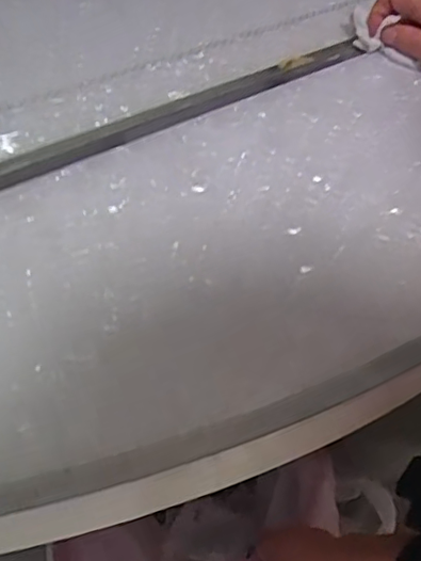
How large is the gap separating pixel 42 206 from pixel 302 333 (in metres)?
0.162

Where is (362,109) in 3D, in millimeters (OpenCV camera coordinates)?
(111, -125, 434)

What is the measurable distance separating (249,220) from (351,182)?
3.01 inches

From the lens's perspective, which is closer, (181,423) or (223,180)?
(181,423)

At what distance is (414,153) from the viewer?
1.292 ft

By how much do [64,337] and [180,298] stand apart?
5.9cm

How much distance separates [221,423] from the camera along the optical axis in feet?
0.794

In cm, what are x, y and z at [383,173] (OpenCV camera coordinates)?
(10.9, -6.8, 37.5)

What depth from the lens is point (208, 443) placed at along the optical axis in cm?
23.7

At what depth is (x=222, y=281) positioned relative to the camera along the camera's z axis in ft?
0.989

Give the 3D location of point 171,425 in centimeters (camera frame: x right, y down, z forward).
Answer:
(-1.6, 5.8, 24.0)

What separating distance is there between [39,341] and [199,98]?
24.0 centimetres

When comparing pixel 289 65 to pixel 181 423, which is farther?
pixel 289 65

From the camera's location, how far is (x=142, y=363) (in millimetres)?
263

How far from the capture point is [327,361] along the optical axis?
26.8 centimetres

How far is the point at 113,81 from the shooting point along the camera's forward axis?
44.5 centimetres

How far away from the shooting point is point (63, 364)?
0.852 feet

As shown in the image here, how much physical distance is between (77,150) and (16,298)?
125 mm

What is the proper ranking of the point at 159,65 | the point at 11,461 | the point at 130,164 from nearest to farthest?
the point at 11,461
the point at 130,164
the point at 159,65

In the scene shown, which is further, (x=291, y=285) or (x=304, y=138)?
(x=304, y=138)

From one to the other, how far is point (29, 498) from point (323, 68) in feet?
1.286

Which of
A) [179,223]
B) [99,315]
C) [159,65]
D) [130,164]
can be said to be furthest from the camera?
[159,65]

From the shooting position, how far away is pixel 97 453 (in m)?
0.232
